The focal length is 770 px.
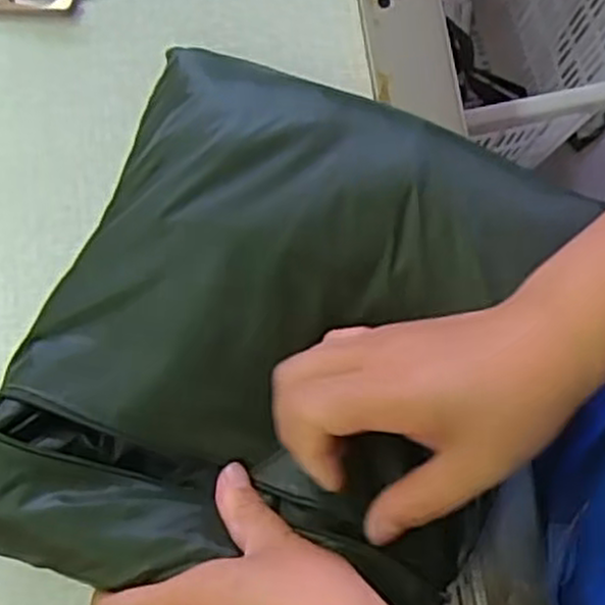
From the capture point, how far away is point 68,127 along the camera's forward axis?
0.434 meters

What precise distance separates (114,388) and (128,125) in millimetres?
170

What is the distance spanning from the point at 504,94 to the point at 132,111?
109.1 centimetres

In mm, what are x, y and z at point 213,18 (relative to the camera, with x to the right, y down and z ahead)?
(-52, -166, 450)

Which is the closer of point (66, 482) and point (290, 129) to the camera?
point (66, 482)

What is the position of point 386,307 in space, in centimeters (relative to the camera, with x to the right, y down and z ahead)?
(4.0, 0.2, 37.3)

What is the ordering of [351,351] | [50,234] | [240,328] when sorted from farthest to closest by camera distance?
[50,234]
[240,328]
[351,351]

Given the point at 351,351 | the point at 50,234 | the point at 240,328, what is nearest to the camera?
the point at 351,351

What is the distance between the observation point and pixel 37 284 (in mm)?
411

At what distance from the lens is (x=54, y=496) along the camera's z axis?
0.319m

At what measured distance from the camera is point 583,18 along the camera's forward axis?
3.886ft

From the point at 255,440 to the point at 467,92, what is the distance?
1.155 m

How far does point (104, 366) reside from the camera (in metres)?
0.340

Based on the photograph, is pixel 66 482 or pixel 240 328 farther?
pixel 240 328

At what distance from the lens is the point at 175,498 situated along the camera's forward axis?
13.39 inches

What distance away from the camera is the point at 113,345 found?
0.342 m

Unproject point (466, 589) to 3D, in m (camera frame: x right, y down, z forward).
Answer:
(0.081, 0.141, 0.381)

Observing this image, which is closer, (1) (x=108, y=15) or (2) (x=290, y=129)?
(2) (x=290, y=129)

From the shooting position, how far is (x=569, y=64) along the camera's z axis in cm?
123.8

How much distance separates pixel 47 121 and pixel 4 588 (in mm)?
251

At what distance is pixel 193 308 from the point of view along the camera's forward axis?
0.350 m

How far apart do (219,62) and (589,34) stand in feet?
3.098

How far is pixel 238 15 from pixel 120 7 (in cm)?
6.9
